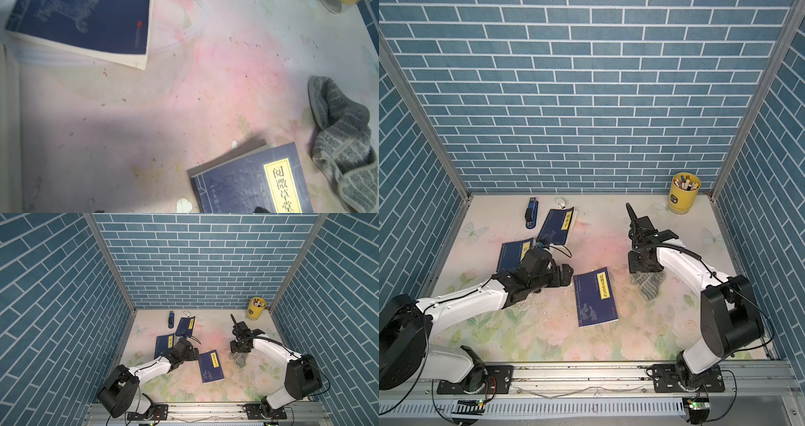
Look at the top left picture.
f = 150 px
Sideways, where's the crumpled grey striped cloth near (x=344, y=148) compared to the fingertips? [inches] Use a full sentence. The left-right offset of the crumpled grey striped cloth near (x=344, y=148) with respect to the end effector is 9.5 in right.
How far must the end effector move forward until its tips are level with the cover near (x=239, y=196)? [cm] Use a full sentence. Measured along the approach axis, the fingertips are short of the cover near (x=239, y=196) by 5.8 cm.
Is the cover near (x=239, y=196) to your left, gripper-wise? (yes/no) No.
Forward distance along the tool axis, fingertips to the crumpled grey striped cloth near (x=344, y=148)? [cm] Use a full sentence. Along the gripper's pointing direction, the crumpled grey striped cloth near (x=344, y=148) lies ahead of the fingertips by 12.4 cm.
